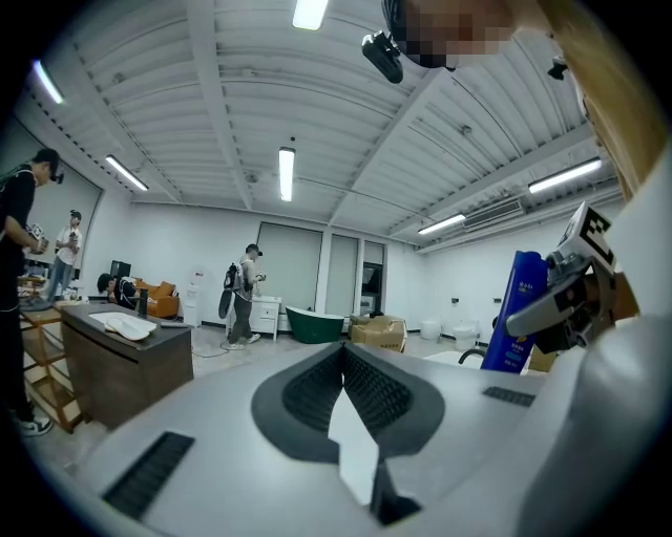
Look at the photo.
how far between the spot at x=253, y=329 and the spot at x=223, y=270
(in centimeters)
150.1
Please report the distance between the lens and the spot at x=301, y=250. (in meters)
3.745
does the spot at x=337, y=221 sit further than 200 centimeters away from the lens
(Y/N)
Y.
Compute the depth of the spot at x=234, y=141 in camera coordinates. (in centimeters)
156.9
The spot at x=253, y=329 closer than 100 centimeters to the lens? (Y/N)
N.
